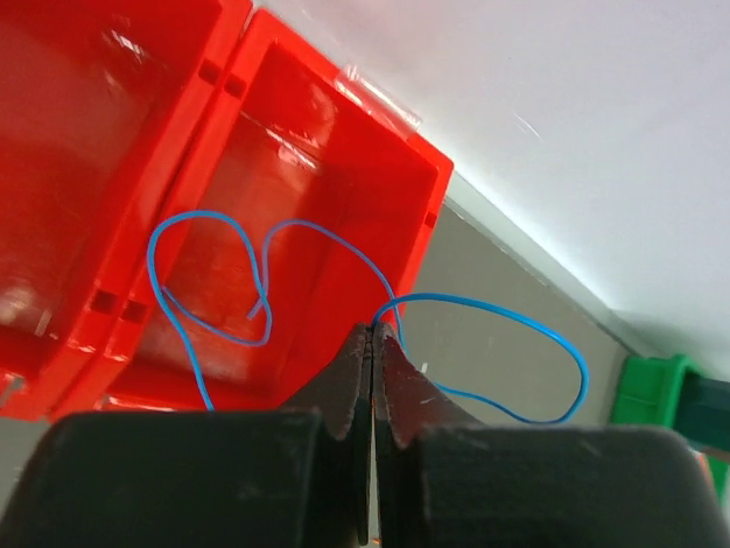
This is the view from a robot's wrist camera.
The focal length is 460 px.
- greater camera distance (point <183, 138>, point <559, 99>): point <559, 99>
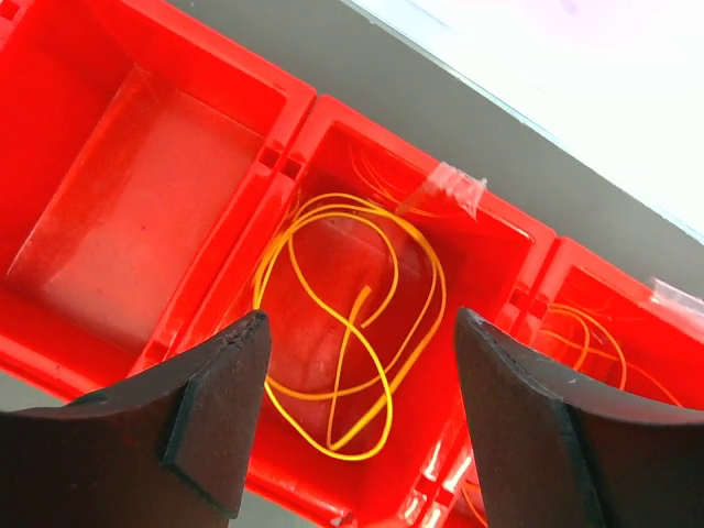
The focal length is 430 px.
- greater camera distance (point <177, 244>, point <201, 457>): point <177, 244>
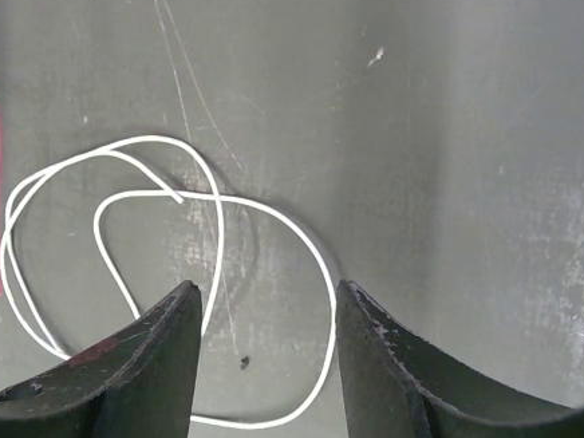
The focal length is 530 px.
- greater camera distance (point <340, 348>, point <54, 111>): point <54, 111>
